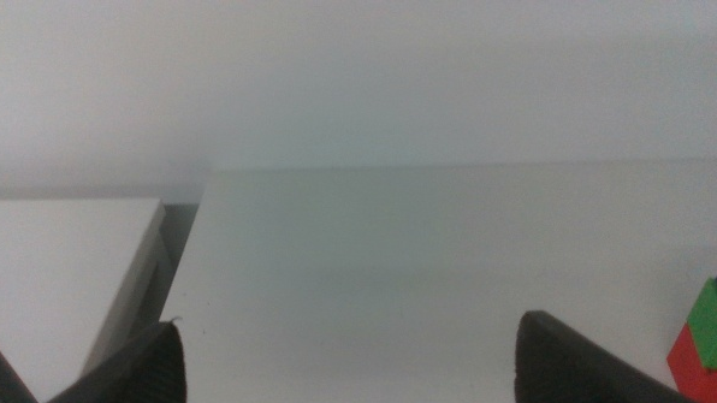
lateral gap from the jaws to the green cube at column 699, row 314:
right by 11.1 inches
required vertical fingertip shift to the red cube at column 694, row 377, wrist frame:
down by 8.2 inches
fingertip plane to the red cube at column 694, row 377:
9.9 inches
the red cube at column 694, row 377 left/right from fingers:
right by 11.2 inches
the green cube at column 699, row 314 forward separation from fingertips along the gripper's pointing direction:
10.3 inches
